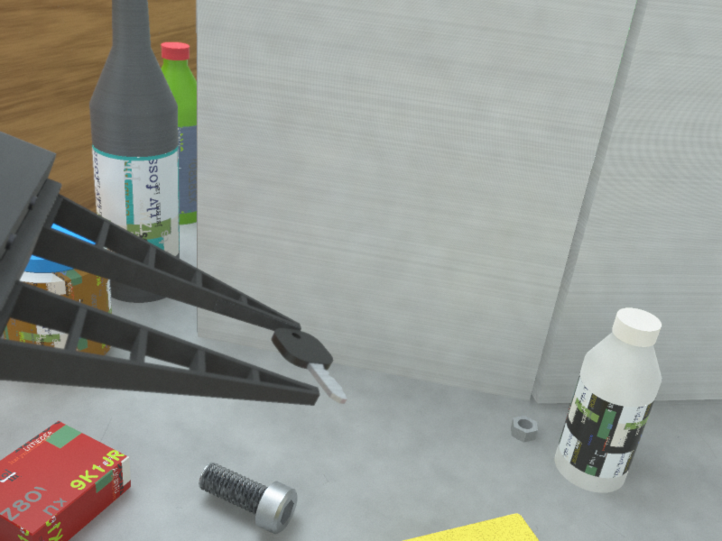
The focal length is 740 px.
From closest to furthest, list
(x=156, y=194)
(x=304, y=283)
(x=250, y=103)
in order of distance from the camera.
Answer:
(x=250, y=103), (x=304, y=283), (x=156, y=194)

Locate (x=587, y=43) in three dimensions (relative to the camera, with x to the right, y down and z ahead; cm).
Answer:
(15.5, -15.5, 50.4)

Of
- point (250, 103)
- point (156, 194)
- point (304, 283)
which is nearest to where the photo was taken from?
point (250, 103)

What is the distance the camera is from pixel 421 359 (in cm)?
64.5

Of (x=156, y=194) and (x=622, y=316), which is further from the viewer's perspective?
(x=156, y=194)

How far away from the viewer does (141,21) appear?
0.62 metres

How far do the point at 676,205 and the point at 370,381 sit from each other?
0.29 meters

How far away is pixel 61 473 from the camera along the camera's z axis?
47.6 centimetres

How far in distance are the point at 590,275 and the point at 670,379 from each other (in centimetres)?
14.7

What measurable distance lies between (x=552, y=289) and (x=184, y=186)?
46.0 cm

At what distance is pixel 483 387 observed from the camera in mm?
646

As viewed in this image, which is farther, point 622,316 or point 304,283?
point 304,283

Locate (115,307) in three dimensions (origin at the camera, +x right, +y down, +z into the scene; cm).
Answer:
(-23.6, 3.5, 70.6)

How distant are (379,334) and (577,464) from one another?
0.19 metres

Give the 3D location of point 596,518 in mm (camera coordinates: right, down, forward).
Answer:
(169, 179, 529)

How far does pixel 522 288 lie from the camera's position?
596 mm

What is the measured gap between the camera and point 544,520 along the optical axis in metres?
0.52

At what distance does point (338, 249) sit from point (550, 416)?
0.754ft

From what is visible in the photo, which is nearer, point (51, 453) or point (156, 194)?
point (51, 453)

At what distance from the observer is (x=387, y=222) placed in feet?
1.94

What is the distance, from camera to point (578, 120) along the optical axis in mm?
528

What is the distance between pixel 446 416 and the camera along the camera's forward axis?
2.014 feet

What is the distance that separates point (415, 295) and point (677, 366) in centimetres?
24.1
